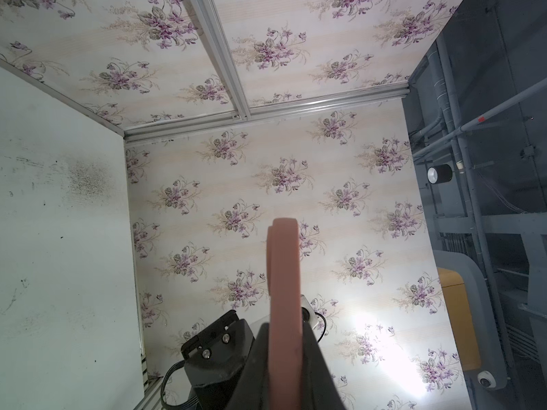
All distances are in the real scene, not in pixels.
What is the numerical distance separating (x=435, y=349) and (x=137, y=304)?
931mm

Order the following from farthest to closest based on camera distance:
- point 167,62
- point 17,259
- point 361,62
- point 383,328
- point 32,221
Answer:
point 383,328 > point 361,62 > point 167,62 > point 32,221 > point 17,259

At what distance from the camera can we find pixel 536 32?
1925mm

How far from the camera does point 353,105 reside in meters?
0.786

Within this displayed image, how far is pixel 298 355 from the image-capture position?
0.073 m

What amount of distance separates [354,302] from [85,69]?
0.923 metres

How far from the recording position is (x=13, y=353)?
1.281 ft

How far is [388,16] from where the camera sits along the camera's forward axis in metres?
0.514

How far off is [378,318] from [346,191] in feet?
1.326

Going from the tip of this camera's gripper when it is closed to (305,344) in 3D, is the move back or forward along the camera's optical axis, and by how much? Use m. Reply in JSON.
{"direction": "back", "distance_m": 0.018}

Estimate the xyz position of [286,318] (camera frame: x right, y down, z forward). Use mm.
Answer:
(5, 35, 76)

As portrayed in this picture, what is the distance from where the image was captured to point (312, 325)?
0.329m

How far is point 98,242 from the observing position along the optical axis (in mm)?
586

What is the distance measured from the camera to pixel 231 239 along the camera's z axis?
784mm

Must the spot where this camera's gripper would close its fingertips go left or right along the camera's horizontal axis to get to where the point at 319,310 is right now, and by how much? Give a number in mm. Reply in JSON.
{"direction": "right", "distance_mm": 147}

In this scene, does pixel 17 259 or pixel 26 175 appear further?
pixel 26 175

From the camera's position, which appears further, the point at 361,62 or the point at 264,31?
the point at 361,62

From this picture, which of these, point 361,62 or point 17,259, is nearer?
point 17,259

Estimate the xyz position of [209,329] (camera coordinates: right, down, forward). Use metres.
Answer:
(-0.070, 0.129, 0.262)

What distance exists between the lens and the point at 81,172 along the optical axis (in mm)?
567

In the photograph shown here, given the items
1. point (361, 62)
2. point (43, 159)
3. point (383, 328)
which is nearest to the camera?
point (43, 159)

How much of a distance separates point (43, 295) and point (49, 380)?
138 mm

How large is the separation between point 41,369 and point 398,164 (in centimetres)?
99.2

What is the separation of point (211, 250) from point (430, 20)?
2.799 feet

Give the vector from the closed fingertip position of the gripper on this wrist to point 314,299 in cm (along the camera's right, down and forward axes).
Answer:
(13.1, 24.1, 66.2)

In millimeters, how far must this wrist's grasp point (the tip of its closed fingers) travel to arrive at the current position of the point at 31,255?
553

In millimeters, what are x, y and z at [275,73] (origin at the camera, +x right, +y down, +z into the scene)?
(8, -340, 637)
